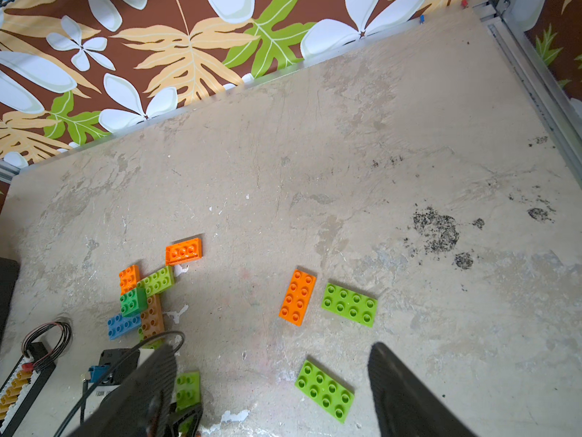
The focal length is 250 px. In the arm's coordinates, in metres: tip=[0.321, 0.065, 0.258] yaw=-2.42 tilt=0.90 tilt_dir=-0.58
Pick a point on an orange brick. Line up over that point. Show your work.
Orange brick: at (296, 302)
Spot straight below the gripper: (332, 336)
Offset right in the picture ≈ -0.044 m
Offset up in the picture ≈ 0.038 m
Picture right, in the arm's axes = (cos(yaw), sin(yaw)) = (cos(-2.42), sin(-2.42)) = (-0.751, -0.661)
Picture up, in the arm's axes = (-sin(yaw), cos(yaw)) = (0.661, -0.751)
Move = offset right × picture right + offset up × picture up = -0.044 × (-0.751, -0.661) + 0.038 × (0.661, -0.751) = (0.058, 0.001) m
Target = tip + move = (0.321, 0.065) + (0.058, 0.001) = (0.379, 0.066) m
Length of the move = √(0.058² + 0.001²) = 0.058 m
Lined up to begin with (within 0.02 m)? 0.058 ≥ 0.02, so no
